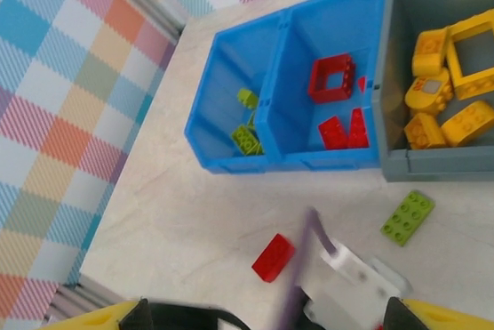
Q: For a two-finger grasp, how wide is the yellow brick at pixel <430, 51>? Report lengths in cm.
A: 3.7 cm
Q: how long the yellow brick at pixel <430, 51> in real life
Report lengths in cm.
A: 5.8 cm
